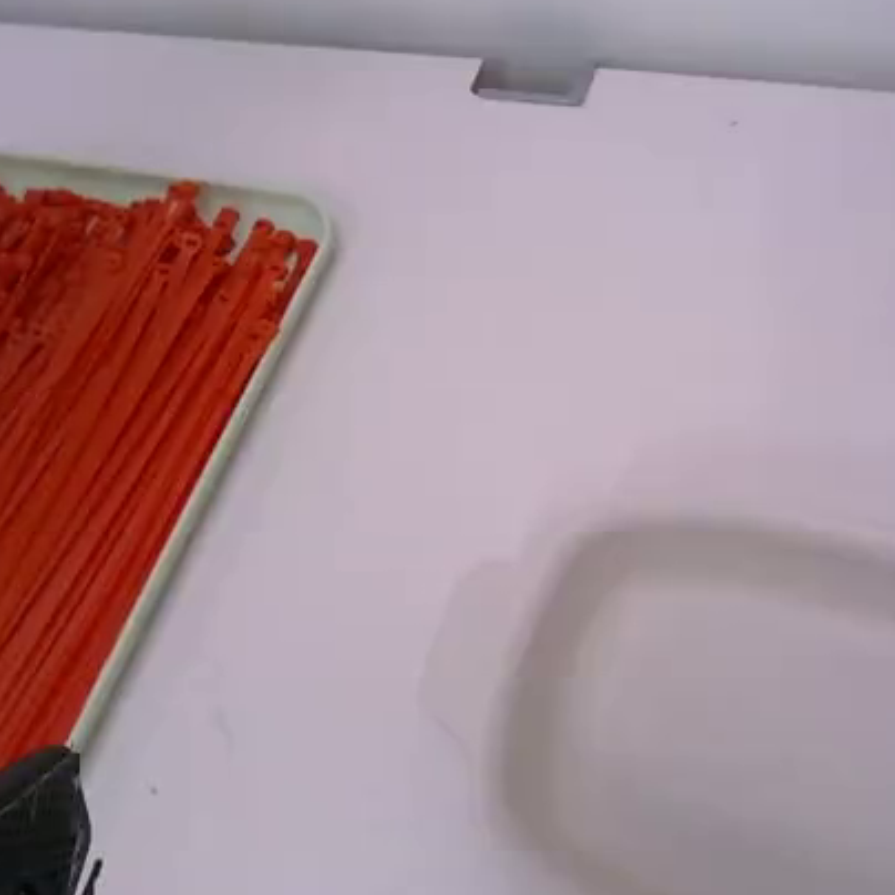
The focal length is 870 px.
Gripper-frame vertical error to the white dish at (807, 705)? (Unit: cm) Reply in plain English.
It's 13.2 centimeters down.
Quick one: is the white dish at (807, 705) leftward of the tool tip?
No.
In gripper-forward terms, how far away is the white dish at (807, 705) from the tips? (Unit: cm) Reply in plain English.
The white dish at (807, 705) is 16.6 centimeters ahead.
